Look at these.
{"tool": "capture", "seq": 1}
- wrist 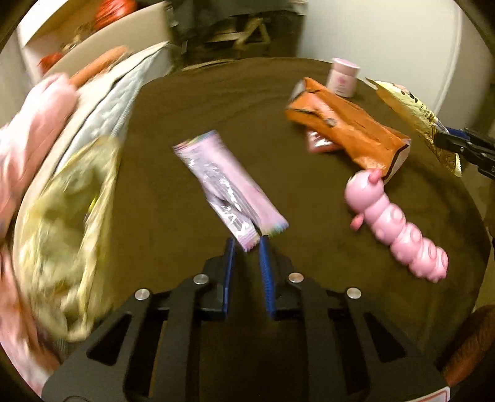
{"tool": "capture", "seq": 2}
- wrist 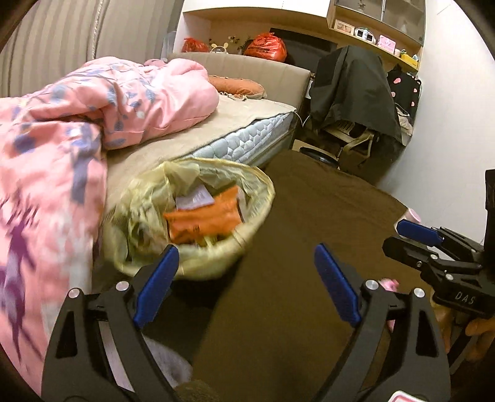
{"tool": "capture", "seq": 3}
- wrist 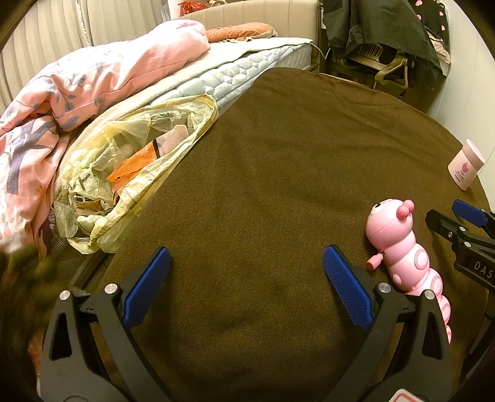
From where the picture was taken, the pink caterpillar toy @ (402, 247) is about 3.4 inches away.
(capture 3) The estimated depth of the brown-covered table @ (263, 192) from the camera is 5.6 inches.
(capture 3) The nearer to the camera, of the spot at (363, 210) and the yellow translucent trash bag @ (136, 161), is the spot at (363, 210).
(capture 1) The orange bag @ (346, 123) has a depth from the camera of 5.9 inches.
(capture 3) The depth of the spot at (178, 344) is 3.2 inches.
